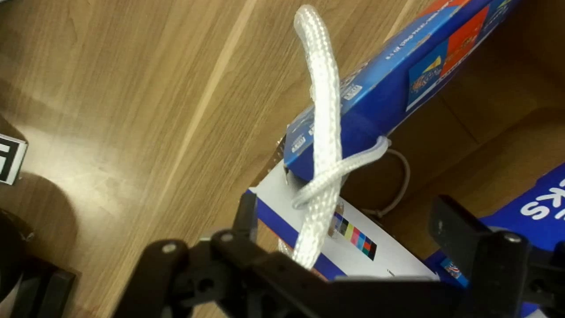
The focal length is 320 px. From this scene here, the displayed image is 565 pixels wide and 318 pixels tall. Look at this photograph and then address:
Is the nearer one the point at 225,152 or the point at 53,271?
the point at 225,152

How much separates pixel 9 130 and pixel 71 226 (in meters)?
0.149

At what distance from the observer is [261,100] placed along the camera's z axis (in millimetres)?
402

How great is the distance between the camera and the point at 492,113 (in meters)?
0.382

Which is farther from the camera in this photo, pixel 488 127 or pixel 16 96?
pixel 16 96

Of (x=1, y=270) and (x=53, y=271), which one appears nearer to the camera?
(x=1, y=270)

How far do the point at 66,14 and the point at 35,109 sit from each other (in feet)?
0.422

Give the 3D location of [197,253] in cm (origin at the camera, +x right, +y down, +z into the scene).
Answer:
(-3.0, 3.2, 11.3)

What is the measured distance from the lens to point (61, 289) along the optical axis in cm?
45.6

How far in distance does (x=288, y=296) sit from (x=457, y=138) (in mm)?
380

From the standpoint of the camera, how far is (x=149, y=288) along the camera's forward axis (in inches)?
3.47

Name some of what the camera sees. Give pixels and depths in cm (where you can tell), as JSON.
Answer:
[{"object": "rope", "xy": [326, 115]}, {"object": "box", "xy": [379, 101], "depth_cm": 17.5}]

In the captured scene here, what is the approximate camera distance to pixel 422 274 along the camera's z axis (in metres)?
0.232

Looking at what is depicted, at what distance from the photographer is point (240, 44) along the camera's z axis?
0.389 meters

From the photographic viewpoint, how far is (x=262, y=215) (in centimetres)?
18.5

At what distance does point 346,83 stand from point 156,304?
177mm

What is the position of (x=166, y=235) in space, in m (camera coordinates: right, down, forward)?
(-0.162, 0.103, 0.444)

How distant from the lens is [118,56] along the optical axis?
1.318ft
